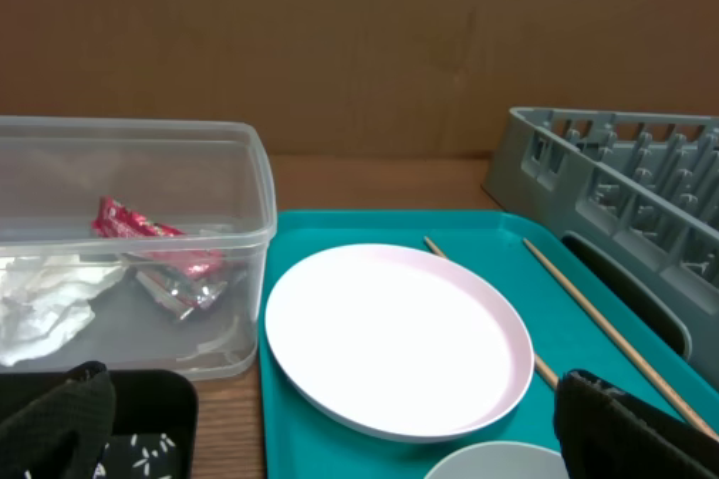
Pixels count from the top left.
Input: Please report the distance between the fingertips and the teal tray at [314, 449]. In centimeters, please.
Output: Looks like 18.7 cm.
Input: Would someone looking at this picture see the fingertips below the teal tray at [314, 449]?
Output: No.
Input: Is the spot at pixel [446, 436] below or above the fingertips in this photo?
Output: In the photo, the spot at pixel [446, 436] is below the fingertips.
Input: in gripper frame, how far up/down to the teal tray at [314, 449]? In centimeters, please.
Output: It's 15.4 cm down in the gripper's frame.
